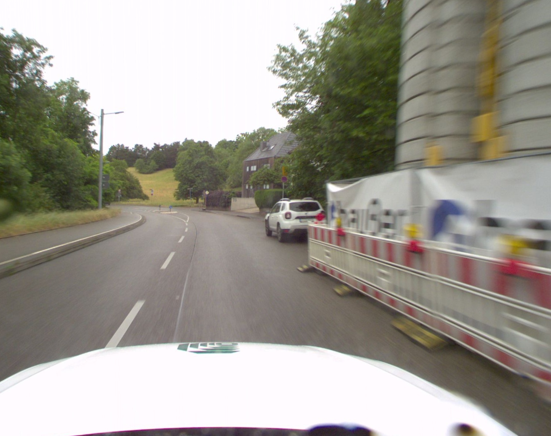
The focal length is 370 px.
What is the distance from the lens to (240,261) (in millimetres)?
9644

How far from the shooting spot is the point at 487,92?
4.82 meters

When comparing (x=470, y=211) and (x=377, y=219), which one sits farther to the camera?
(x=377, y=219)

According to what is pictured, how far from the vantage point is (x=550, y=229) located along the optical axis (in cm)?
330

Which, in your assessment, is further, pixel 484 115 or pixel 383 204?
pixel 383 204

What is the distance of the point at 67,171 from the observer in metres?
24.4

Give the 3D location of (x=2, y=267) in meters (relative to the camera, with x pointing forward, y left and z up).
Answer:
(7.32, 6.13, -1.12)

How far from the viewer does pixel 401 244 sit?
4954mm

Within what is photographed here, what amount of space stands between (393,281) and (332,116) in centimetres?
954

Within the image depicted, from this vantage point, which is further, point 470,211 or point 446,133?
point 446,133

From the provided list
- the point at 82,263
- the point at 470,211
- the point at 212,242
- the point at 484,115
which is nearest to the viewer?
the point at 470,211

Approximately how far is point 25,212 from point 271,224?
12.4 meters

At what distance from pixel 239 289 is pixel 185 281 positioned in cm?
126

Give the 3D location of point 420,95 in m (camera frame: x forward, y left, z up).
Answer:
(5.19, -1.80, 1.57)

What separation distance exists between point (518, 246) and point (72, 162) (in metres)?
27.4

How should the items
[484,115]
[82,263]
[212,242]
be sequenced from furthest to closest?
[212,242]
[82,263]
[484,115]

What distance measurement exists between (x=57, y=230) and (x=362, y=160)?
539 inches

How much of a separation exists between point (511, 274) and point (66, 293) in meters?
5.92

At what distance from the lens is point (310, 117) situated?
18.7 m

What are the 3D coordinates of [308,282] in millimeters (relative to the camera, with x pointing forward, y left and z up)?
(7455, -543, -1216)

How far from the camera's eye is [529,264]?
11.4 ft

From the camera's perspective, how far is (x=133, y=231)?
19.3 metres

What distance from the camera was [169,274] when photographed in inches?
299
